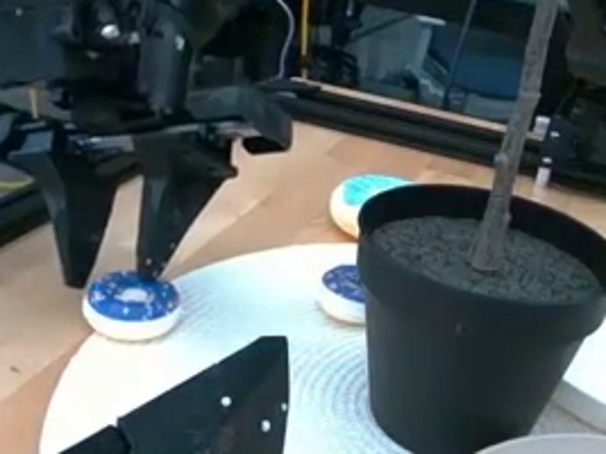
I want to know how far the surface at (82, 219) is from the camera. Estimated at 42.9 cm.
From this vantage point, how far off is the surface at (150, 146)? It's 39.4 cm away.
Depth to the surface at (380, 198), please. Approximately 36.0 cm.
What's the depth of the surface at (73, 352) in this frame? It's roughly 38.8 cm from the lens.
Of the surface at (312, 103) and the surface at (255, 116), which is a longer way from the camera? The surface at (312, 103) lies farther out.
